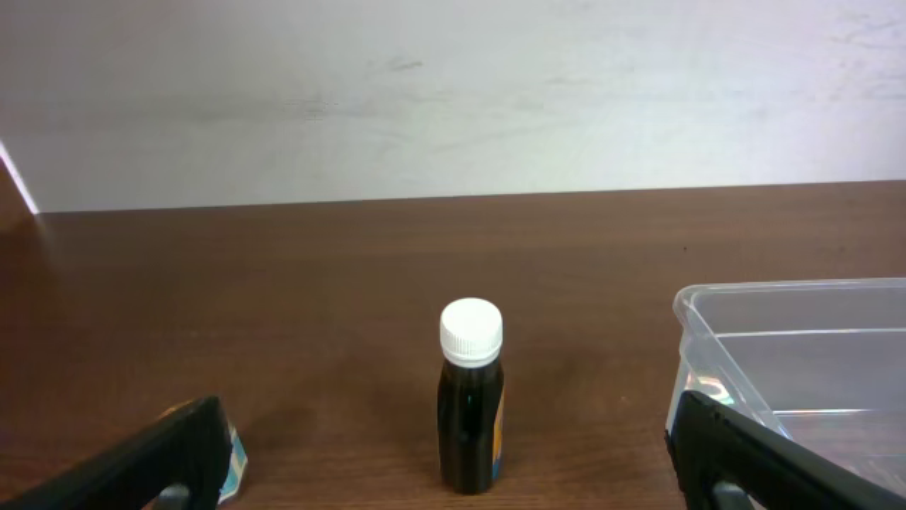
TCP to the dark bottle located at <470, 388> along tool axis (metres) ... 0.099
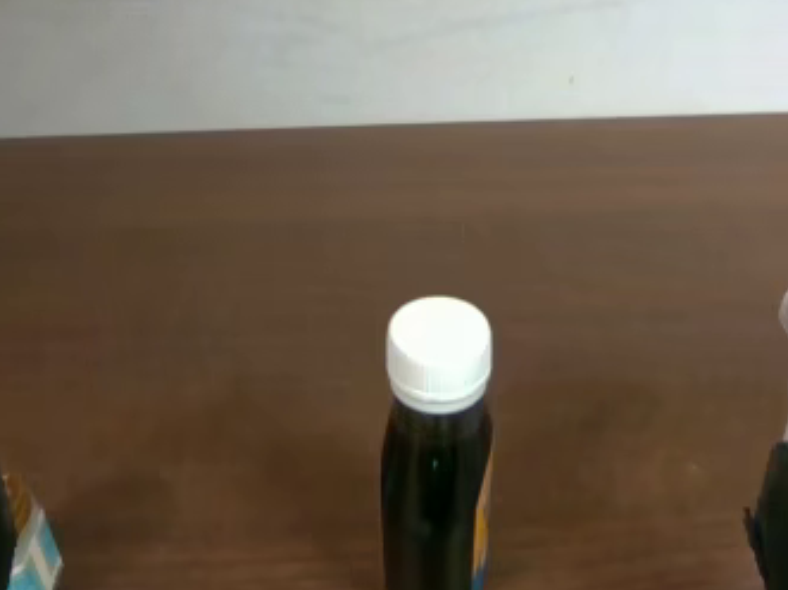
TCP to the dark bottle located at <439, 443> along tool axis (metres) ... 0.098
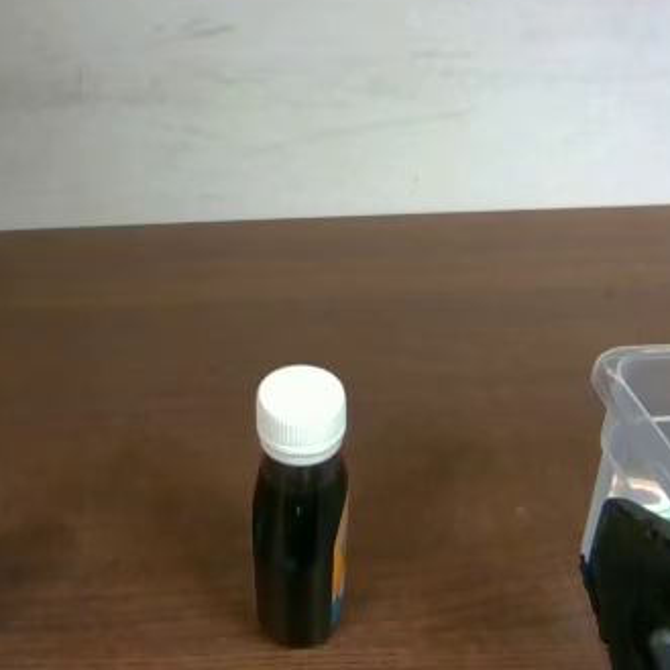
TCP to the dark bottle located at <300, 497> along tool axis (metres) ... 0.099
